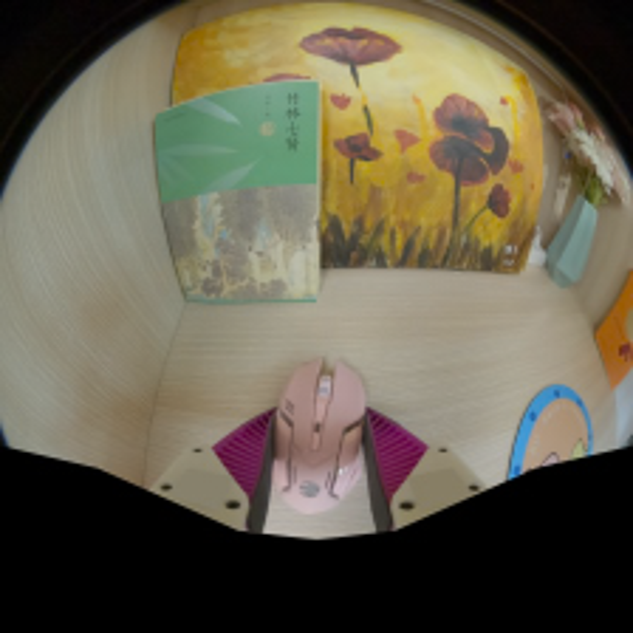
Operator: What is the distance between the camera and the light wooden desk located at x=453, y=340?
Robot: Roughly 9.3 inches
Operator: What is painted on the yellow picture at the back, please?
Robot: Reddish flowers with dark stems
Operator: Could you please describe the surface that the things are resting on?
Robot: A light wood-grain surface
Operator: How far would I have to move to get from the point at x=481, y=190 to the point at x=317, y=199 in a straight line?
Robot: Roughly 8.3 inches
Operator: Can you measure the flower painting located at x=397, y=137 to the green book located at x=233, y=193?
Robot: Roughly 7.1 inches
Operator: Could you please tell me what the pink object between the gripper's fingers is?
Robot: It is a computer mouse.
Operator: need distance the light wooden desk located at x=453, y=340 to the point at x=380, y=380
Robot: Roughly 3.9 inches
